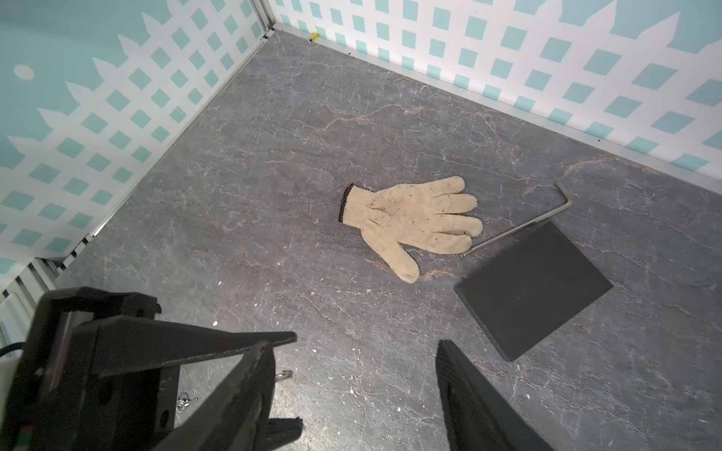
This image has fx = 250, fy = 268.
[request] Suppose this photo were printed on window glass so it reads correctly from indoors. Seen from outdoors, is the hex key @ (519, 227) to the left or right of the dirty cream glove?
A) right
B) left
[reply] B
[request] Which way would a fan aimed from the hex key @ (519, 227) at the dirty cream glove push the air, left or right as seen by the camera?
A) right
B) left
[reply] B
